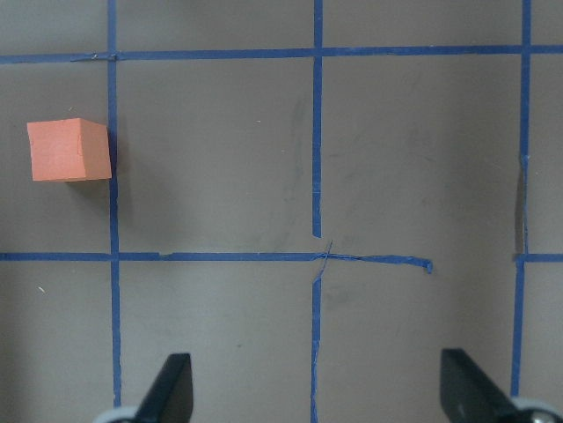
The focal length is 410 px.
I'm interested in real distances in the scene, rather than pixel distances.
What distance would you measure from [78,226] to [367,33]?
0.411m

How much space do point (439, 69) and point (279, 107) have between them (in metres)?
0.188

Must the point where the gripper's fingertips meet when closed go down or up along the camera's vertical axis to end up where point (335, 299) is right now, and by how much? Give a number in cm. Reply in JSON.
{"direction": "down", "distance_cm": 4.5}

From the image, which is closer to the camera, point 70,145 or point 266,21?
point 70,145

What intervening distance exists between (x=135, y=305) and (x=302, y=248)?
214 mm

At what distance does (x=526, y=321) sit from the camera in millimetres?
479

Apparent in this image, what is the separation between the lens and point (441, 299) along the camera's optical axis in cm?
48.2

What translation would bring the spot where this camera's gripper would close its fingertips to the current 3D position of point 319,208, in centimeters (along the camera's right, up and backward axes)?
(3.2, 6.3, -32.2)

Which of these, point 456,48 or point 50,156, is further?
point 456,48

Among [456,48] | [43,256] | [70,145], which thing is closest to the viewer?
[70,145]

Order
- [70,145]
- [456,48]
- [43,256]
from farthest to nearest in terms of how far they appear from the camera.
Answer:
[43,256] → [456,48] → [70,145]

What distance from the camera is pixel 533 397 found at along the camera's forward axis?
483 millimetres

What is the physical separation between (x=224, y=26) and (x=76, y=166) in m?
0.229

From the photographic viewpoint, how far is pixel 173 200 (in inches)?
19.23

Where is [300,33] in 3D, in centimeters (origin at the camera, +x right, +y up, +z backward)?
(2.1, 20.6, -47.1)

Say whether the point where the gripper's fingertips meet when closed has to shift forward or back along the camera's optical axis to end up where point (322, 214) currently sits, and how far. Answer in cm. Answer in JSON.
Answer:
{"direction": "forward", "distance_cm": 32.2}

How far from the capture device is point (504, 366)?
48.3 cm

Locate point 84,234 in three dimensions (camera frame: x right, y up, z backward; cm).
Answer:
(-24.0, -2.6, -49.5)

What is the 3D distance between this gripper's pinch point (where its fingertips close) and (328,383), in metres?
0.366

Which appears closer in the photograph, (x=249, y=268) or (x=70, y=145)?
(x=70, y=145)

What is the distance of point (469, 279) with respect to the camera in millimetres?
479

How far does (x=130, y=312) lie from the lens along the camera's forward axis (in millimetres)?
498

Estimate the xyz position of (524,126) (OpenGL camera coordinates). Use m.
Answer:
(0.277, 0.099, -0.467)

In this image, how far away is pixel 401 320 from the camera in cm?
48.5

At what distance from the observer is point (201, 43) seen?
18.74 inches

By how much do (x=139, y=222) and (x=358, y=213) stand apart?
0.859 ft

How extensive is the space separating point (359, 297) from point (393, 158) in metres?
0.169
